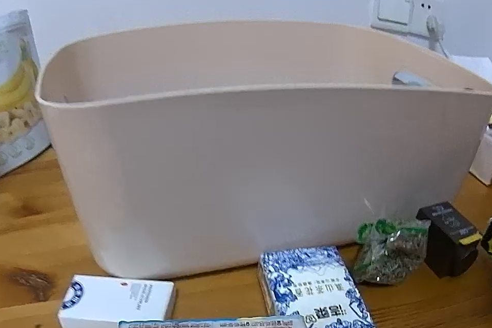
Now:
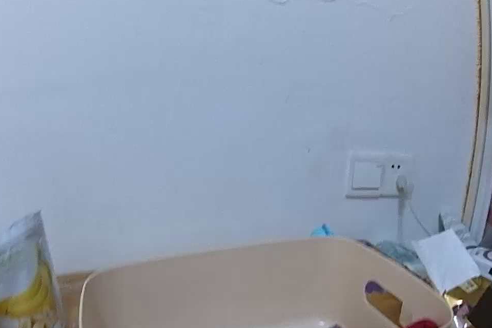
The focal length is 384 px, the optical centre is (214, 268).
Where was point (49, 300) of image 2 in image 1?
[31, 96]
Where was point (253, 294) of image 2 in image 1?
[262, 78]
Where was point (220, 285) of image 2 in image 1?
[223, 62]
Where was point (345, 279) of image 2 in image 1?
[369, 73]
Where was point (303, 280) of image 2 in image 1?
[321, 70]
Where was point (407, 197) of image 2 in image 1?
[438, 39]
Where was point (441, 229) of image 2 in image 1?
hidden
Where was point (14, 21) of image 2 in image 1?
out of view
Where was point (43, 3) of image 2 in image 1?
out of view
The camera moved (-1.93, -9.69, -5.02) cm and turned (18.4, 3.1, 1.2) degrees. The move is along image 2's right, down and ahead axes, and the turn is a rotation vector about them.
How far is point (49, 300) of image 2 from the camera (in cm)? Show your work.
In image 1: (31, 96)
Lens distortion: too large to triangulate
Depth by eye ≈ 41.3 cm
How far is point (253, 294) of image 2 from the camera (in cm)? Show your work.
In image 1: (262, 78)
Lens distortion: too large to triangulate
Depth by eye ≈ 42.6 cm
